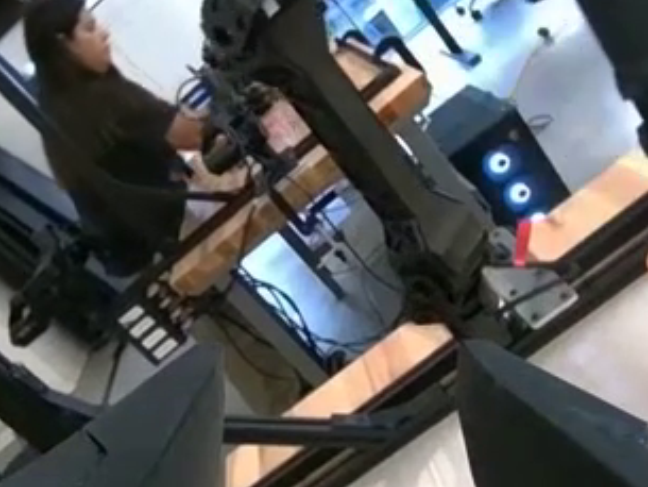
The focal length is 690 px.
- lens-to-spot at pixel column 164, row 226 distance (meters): 1.87
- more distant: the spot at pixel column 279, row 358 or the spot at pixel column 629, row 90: spot at pixel column 279, row 358
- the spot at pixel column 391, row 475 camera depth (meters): 0.65
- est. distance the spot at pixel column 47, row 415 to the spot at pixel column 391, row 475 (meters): 0.32
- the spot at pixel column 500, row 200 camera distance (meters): 2.14
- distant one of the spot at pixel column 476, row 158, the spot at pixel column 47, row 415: spot at pixel column 476, row 158
